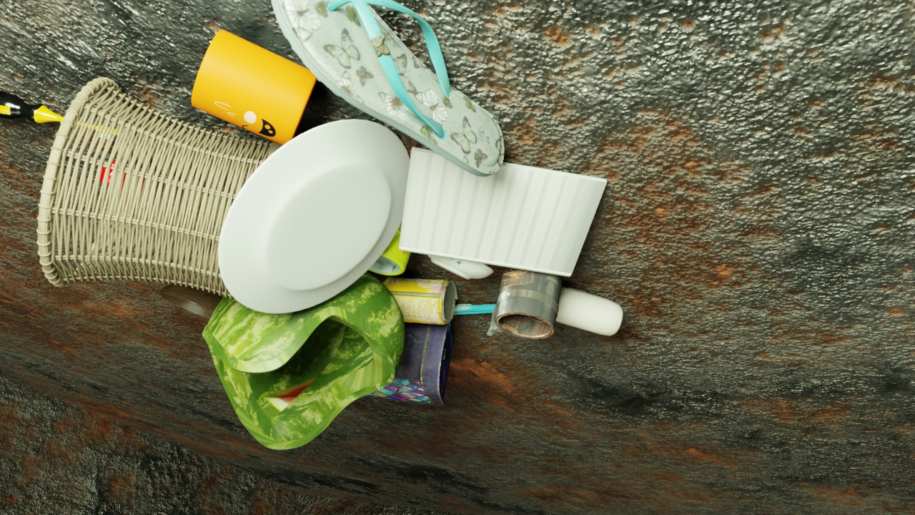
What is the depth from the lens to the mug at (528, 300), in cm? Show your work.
Edges: (495, 304), (558, 304)
Actual size across the view ≈ 8.2 cm
Size in pixels = 558 - 495 = 63 px
Focal length ≈ 660 px
Distance from the camera = focal length * actual size / size in pixels = 660 * 8.2 / 63 = 85.9 cm
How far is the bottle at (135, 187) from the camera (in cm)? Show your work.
Edges: (100, 200), (185, 210)
Actual size across the view ≈ 11.8 cm
Size in pixels = sqrt((185 - 100)^2 + (210 - 200)^2) = 86 px
Distance from the camera = focal length * actual size / size in pixels = 660 * 11.8 / 86 = 90.6 cm
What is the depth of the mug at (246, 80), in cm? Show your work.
Edges: (200, 64), (304, 110)
Actual size across the view ≈ 11.2 cm
Size in pixels = sqrt((304 - 200)^2 + (110 - 64)^2) = 114 px
Distance from the camera = focal length * actual size / size in pixels = 660 * 11.2 / 114 = 64.8 cm
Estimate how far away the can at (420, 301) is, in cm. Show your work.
Edges: (383, 283), (455, 286)
Actual size across the view ≈ 10.8 cm
Size in pixels = sqrt((455 - 383)^2 + (286 - 283)^2) = 72 px
Distance from the camera = focal length * actual size / size in pixels = 660 * 10.8 / 72 = 99.0 cm
